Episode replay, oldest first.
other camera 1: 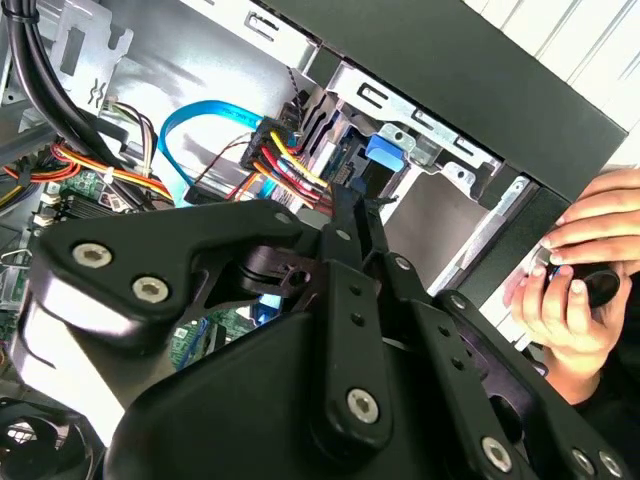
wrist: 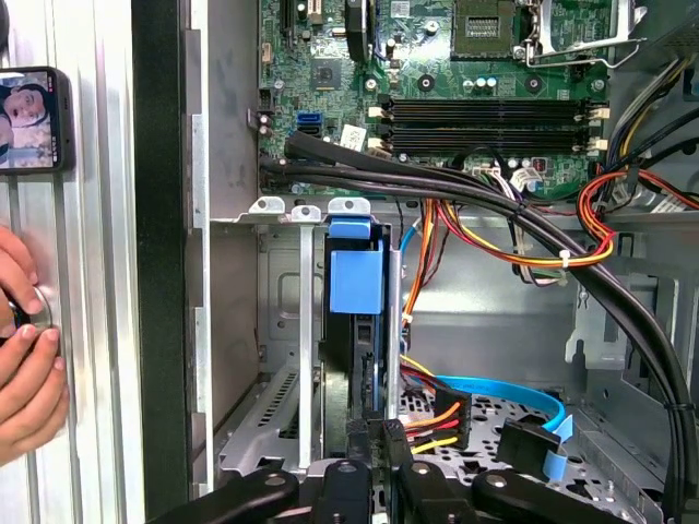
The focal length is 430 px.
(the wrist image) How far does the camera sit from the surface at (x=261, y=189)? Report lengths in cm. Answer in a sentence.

Judging by eye, the surface at (x=261, y=189) is 32.0 cm from the camera.

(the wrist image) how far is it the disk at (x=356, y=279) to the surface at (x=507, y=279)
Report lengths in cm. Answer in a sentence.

The disk at (x=356, y=279) and the surface at (x=507, y=279) are 19.3 cm apart.

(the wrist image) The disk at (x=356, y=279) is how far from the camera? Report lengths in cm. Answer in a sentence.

From the lens, the disk at (x=356, y=279) is about 17.8 cm away.

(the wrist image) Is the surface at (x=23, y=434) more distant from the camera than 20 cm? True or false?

True

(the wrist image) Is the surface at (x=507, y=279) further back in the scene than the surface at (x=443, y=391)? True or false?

True

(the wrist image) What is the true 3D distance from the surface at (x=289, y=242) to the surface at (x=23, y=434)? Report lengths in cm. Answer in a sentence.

The direct distance between the surface at (x=289, y=242) and the surface at (x=23, y=434) works out to 26.1 cm.

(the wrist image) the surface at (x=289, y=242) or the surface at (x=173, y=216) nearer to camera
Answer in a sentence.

Of the surface at (x=173, y=216) and the surface at (x=289, y=242), the one nearer the lens is the surface at (x=173, y=216).

